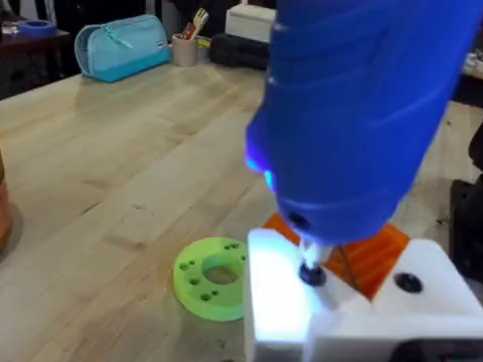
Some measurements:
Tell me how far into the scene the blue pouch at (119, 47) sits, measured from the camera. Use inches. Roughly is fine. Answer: 29
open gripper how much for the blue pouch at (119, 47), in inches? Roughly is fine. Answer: 4
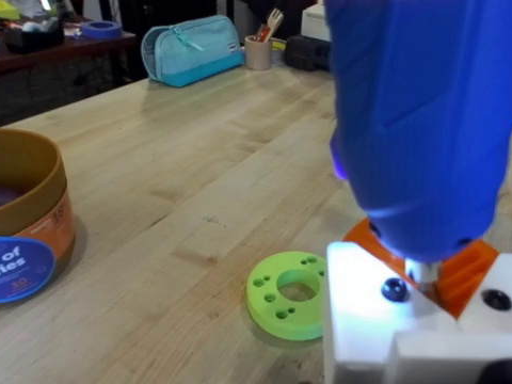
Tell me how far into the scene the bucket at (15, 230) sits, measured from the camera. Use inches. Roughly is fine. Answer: 11
